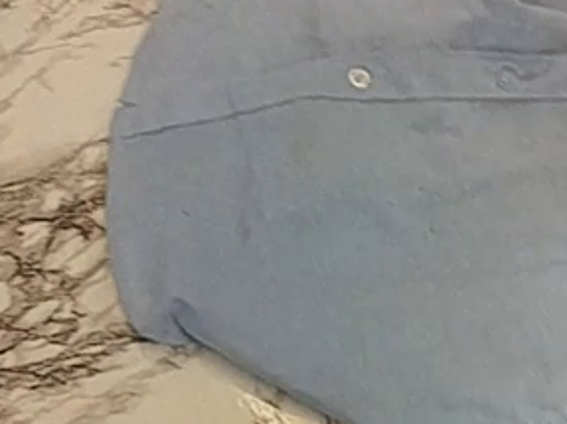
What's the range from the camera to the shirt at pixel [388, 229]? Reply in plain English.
Depth: 13.6 inches.

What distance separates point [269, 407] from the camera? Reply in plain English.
Approximately 11.8 inches.

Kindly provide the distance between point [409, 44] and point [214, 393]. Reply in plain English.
Looks like 8.7 inches.

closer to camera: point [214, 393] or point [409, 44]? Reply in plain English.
Point [214, 393], I think.

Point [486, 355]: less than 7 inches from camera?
No.

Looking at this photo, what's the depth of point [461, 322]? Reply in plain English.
Approximately 12.5 inches.

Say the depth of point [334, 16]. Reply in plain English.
The camera is 15.5 inches from point [334, 16].

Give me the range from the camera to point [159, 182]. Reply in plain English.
Roughly 14.3 inches from the viewpoint.

